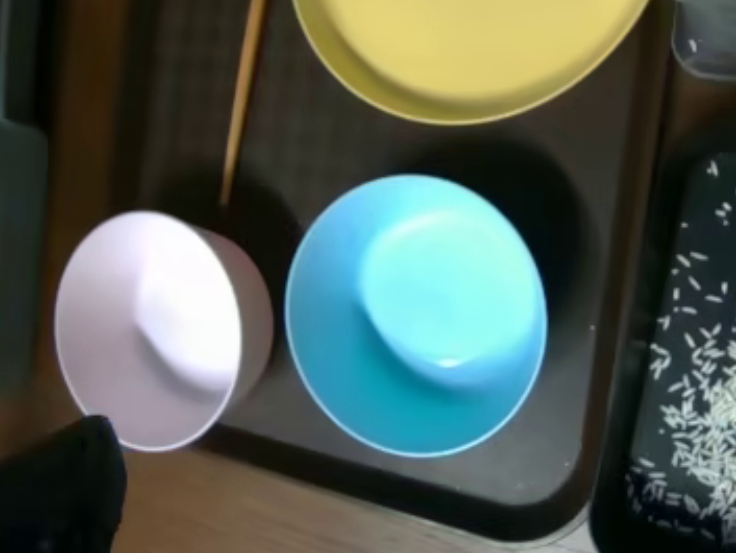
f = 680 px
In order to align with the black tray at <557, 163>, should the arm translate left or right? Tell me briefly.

The answer is right.

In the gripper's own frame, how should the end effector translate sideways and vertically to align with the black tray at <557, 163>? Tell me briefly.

It's 51mm right and 33mm down in the gripper's frame.

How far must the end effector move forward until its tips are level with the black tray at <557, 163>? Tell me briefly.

Estimated 223mm.

